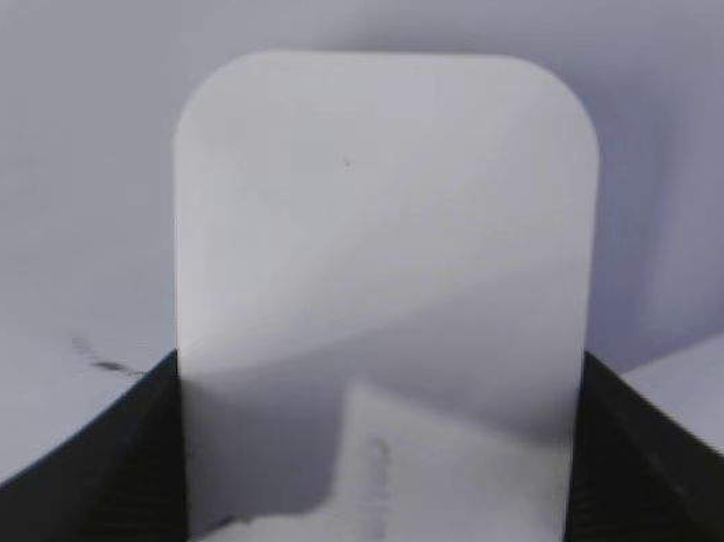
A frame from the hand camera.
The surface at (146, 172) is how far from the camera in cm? 13.6 centimeters.
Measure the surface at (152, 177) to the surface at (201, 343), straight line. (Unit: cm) 4.9 centimeters.
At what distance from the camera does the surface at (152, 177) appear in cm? 13.7 centimeters.
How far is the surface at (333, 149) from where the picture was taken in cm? 9.3 centimeters.
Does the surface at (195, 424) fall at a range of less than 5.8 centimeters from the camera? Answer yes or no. No.
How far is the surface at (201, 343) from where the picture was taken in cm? 10.2 centimeters.
